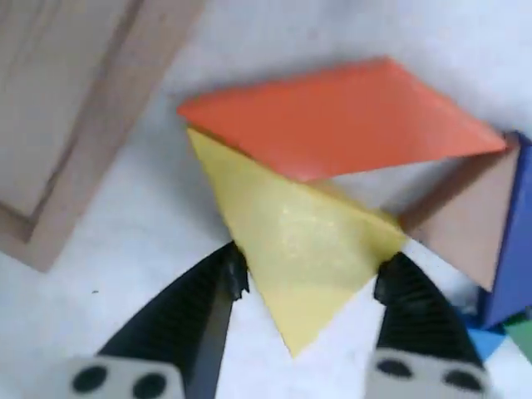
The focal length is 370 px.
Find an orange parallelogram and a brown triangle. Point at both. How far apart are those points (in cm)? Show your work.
Orange parallelogram: at (349, 116), depth ~ 8.8 cm
Brown triangle: at (457, 219), depth ~ 10.2 cm
Gap in the image plane ~ 4.0 cm
Depth gap = 10.2 - 8.8 = 1.4 cm
Straight-line distance = sqrt(gap in the image plane**2 + depth gap**2) = sqrt(4.0**2 + 1.4**2) = 4.2 cm
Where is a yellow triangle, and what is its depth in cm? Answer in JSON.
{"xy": [299, 237], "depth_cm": 11.1}
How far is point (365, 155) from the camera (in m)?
0.094
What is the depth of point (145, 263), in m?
0.129
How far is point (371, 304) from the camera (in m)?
0.126
